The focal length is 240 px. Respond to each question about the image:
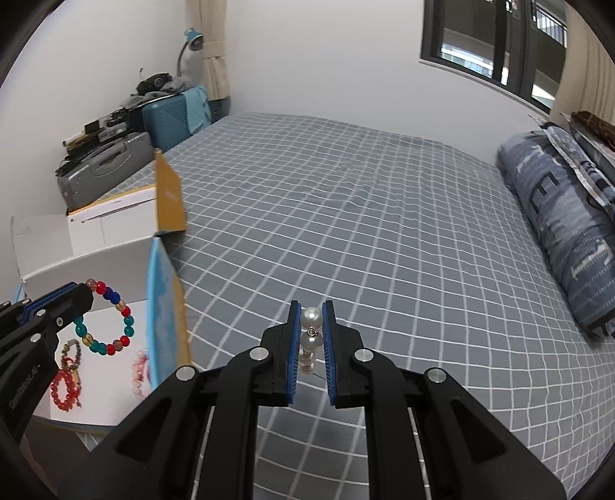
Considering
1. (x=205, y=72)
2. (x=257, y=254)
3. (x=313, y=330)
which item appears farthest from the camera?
(x=205, y=72)

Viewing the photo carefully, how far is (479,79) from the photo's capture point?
0.623 meters

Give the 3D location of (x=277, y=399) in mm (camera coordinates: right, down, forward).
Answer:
(-11, 46, 62)

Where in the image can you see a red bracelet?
[65, 389]

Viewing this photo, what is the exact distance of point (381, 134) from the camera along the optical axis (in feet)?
3.036

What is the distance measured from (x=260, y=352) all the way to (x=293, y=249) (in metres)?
0.374

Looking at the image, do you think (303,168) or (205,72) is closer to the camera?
(303,168)

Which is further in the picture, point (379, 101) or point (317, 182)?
point (379, 101)

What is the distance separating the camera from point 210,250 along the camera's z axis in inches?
16.57

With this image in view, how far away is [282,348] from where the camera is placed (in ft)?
0.265

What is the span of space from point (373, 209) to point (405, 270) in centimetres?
21.0

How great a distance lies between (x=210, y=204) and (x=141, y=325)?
354 millimetres

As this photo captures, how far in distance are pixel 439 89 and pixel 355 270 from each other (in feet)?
3.027

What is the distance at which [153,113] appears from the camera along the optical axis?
28.43 inches

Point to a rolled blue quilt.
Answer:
(565,231)

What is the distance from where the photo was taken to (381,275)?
410 mm

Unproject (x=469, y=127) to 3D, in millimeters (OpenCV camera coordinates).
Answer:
(695, -551, 787)

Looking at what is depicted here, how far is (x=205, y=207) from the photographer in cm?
53.9

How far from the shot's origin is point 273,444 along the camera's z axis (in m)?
0.198
